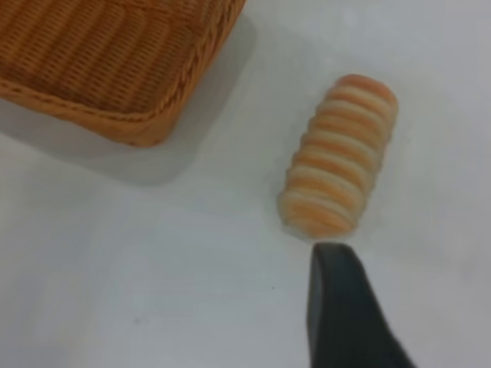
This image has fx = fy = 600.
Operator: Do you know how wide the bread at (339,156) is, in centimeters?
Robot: 6.4
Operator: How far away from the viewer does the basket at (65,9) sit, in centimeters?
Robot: 58.4
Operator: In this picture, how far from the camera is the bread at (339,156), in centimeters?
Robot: 46.2
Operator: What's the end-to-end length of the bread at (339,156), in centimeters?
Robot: 14.4
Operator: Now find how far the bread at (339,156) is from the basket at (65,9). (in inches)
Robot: 11.8
